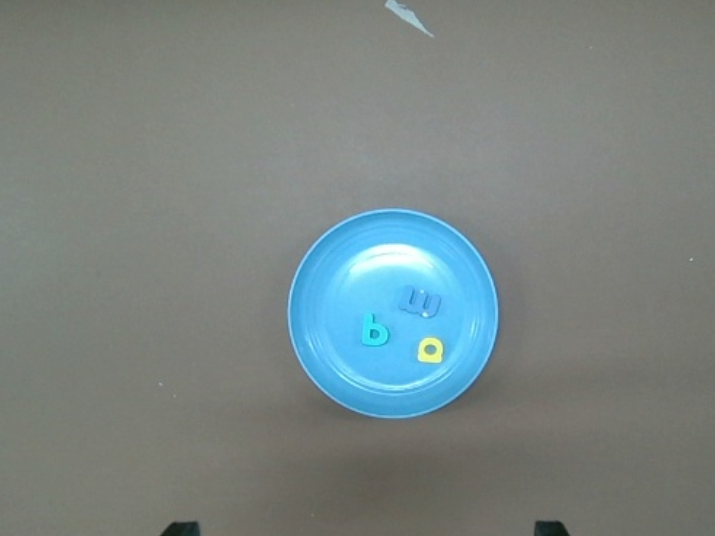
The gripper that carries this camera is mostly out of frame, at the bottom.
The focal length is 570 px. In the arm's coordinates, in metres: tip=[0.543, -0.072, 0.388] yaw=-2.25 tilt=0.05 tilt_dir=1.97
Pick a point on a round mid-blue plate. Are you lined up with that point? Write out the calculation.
Round mid-blue plate: pixel (392, 306)
Going straight down, the gripper lands at: (403, 333)
Offset right in the image ≈ -0.010 m
Offset up in the image ≈ 0.027 m
Image right, in the arm's axes = (cos(yaw), sin(yaw)) = (cos(-2.25), sin(-2.25)) = (-0.628, -0.778)
Image up, in the arm's axes = (-sin(yaw), cos(yaw)) = (0.778, -0.628)
Move = offset right · image right + offset up · image up = -0.010 · (-0.628, -0.778) + 0.027 · (0.778, -0.628) = (0.027, -0.009) m
Goal = tip + move = (0.543, -0.072) + (0.027, -0.009) = (0.570, -0.081) m
Length of the move = √(0.027² + (-0.009)²) = 0.028 m
Lined up (within 0.02 m)? 0.028 ≥ 0.02, so no
